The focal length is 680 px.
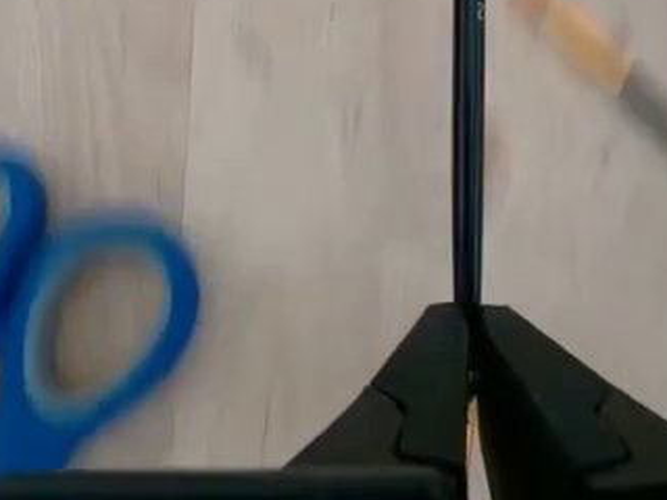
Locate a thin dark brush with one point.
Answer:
(470, 65)

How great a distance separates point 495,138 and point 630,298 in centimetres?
5.2

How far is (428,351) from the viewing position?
0.085 metres

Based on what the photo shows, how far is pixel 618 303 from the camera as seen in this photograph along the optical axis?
0.161 m

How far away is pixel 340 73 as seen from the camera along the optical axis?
167 mm

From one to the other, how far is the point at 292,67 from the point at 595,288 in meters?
0.093

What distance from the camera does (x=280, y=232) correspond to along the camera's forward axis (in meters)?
0.167

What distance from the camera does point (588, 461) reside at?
58 mm

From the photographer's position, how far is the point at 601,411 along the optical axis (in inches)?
2.64

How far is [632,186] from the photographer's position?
16.1 cm

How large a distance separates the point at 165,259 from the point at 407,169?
0.063m

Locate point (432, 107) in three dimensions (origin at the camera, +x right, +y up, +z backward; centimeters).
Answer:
(2.5, 3.6, -16.5)

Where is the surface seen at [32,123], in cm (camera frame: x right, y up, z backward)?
(-7.4, 3.1, -17.2)

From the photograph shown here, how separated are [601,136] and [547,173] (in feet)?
0.056

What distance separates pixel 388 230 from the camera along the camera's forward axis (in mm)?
165
